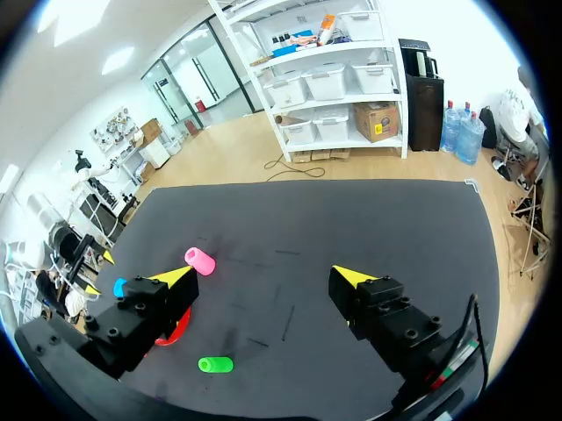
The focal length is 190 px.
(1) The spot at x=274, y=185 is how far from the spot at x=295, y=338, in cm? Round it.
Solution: 34 centimeters
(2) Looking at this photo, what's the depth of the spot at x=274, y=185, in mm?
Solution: 449 millimeters
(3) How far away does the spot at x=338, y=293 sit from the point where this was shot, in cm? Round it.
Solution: 9 centimeters
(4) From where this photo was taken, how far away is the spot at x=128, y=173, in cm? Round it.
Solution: 334 centimeters
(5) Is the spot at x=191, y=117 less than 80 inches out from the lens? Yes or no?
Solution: no
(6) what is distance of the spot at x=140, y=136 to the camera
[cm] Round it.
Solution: 323 centimeters
